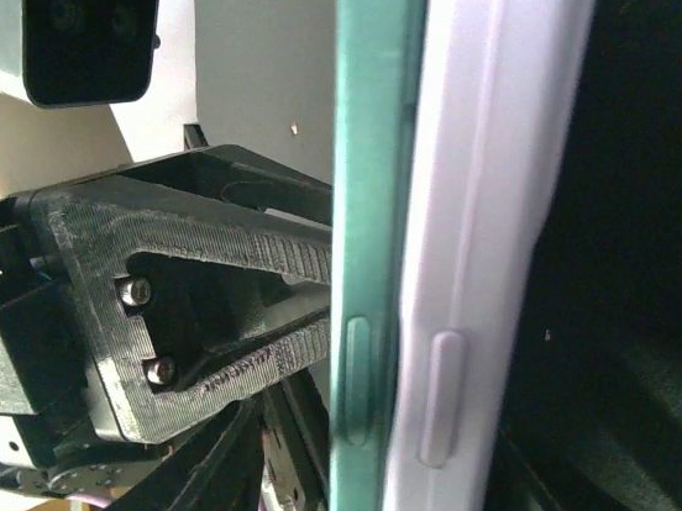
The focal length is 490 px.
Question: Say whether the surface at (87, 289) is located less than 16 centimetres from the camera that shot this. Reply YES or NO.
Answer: YES

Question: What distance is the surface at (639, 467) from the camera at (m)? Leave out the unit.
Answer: 0.087

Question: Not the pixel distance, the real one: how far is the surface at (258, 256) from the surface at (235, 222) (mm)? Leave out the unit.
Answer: 9

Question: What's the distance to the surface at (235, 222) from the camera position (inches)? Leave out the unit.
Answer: 4.3

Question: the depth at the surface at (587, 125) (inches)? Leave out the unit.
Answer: 3.4

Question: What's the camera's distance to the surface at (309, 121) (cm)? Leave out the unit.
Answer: 20.8

